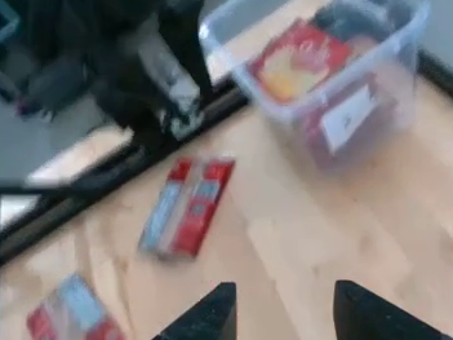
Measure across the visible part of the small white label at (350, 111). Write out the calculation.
Physical size ≈ 6.3 cm
Edge pixels: (325, 137), (369, 93)
Size in pixels = √((369 - 325)² + (137 - 93)²) = 62 px
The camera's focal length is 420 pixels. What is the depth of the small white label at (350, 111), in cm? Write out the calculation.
Depth = focal length × physical size / size in pixels = 420 × 6.3 / 62 = 42.7 cm
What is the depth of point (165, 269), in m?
0.560
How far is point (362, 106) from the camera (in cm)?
44.3
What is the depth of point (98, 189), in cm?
67.3
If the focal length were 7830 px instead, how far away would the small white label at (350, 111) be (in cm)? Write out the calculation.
Depth = focal length × physical size / size in pixels = 7830 × 6.3 / 62 = 795.6 cm
